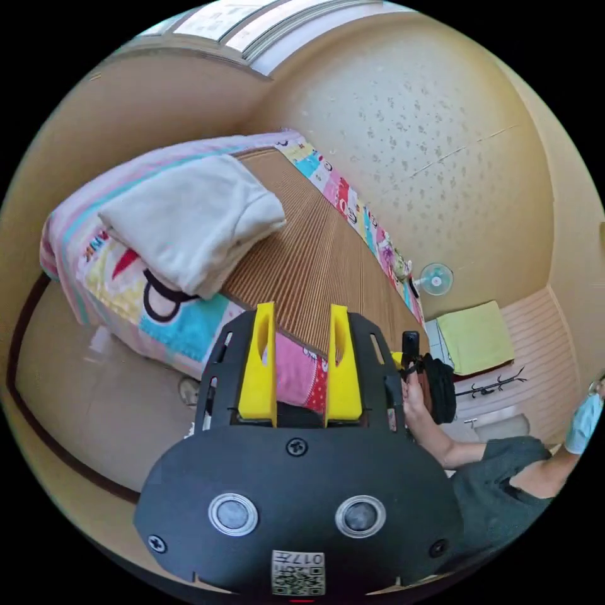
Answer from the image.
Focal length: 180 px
What's the camera depth reading for the spot at pixel [407, 171]? Tell me briefly.
=> Somewhere near 108.2 centimetres.
Estimate the distance from the camera to the spot at pixel [348, 236]. Tell me briefly.
=> Roughly 86.3 centimetres.
How far is it from the spot at pixel [250, 206] over to the spot at pixel [407, 171]? Tell me briefly.
=> It's about 158.9 centimetres.
What's the 3D distance the spot at pixel [348, 236] to the spot at pixel [382, 258]? Tell me briefly.
=> 51.8 centimetres or so.
Is the spot at pixel [382, 258] out past 50 centimetres from the camera?
=> Yes
Estimate the camera's range to the spot at pixel [250, 206]. Tell me briefly.
=> 28.3 centimetres or so.
Tell me how far it is between the spot at pixel [158, 236] and the spot at pixel [152, 331]. Tell me briefly.
=> roughly 13.2 centimetres
